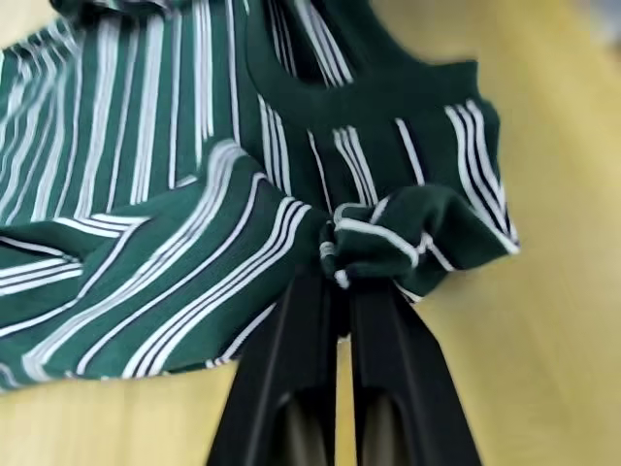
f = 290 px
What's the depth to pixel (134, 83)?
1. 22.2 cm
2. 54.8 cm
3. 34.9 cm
1
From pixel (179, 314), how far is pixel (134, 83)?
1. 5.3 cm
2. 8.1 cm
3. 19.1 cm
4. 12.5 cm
3
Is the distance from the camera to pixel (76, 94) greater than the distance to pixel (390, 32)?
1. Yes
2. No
1
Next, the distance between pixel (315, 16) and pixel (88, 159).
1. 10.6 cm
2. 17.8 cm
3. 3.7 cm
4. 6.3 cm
2
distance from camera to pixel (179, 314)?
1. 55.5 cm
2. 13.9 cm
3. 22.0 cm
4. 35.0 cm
2
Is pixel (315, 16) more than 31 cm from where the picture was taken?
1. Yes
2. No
2
